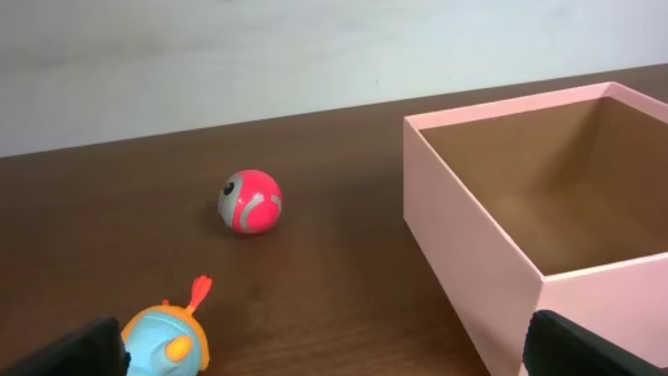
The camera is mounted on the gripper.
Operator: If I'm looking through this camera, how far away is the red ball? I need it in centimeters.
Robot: 37.8 cm
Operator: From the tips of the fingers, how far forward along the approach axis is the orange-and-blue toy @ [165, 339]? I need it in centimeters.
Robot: 11.2 cm
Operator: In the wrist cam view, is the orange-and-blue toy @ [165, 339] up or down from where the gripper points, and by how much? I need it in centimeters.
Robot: down: 11.8 cm
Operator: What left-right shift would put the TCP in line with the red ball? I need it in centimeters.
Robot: left: 7.0 cm
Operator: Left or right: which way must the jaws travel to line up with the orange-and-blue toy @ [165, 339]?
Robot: left
